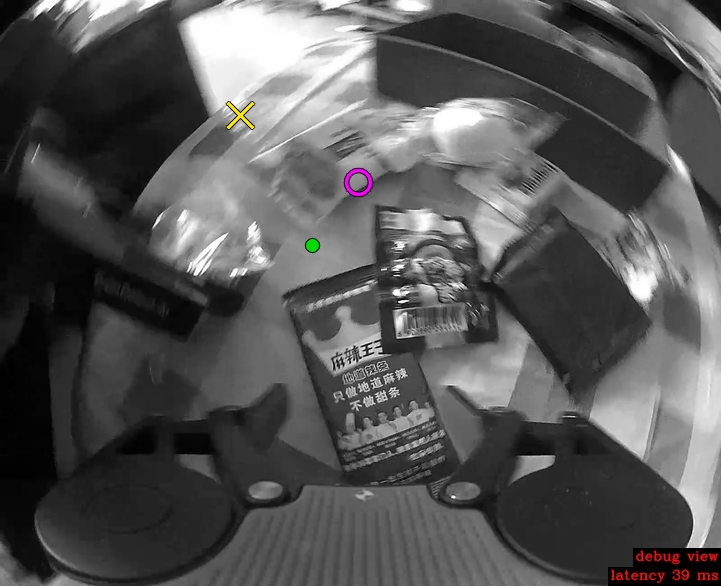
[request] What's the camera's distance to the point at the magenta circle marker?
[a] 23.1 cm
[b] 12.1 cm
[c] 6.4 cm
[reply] [a]
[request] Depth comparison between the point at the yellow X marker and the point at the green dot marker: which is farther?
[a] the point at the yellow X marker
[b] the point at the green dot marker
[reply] [a]
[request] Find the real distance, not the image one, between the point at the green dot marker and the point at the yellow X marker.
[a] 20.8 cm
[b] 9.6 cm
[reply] [a]
